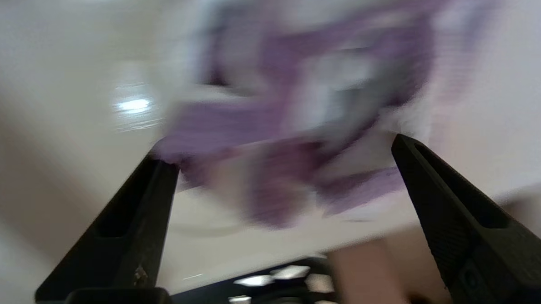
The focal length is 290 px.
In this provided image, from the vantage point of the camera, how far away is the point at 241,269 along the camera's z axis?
269 millimetres

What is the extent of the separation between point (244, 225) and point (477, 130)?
0.589 ft

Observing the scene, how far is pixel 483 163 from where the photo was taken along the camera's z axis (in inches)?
8.02

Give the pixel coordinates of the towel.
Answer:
[296,94]

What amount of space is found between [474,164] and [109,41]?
0.244m

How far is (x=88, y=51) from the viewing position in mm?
160

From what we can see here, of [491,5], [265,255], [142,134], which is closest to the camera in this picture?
[491,5]

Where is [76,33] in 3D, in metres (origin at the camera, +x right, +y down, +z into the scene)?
(-0.103, -0.063, 0.154)

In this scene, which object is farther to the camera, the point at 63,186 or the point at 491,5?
the point at 63,186

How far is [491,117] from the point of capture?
7.26 inches

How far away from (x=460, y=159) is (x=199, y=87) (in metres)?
0.181

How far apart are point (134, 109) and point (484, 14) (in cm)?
20.3

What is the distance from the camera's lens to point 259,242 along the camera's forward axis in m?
0.249

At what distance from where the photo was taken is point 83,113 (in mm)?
180

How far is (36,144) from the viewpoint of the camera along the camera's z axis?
0.190 meters

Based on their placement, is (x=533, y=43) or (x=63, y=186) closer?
(x=533, y=43)

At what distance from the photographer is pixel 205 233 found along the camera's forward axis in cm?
24.3

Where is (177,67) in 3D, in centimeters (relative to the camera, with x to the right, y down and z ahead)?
(-5.3, -4.8, 16.5)
